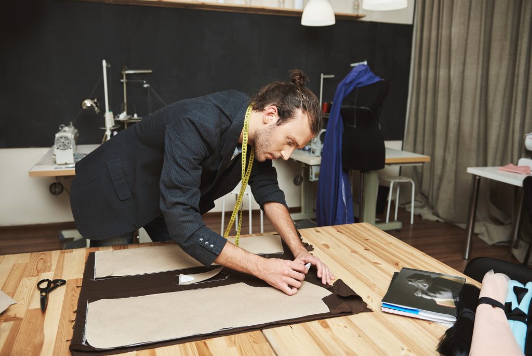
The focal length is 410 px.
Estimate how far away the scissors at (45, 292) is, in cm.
119.3
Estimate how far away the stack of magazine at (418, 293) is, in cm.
117.9
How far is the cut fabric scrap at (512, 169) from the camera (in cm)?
311.3
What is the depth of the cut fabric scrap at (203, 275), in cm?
127.3
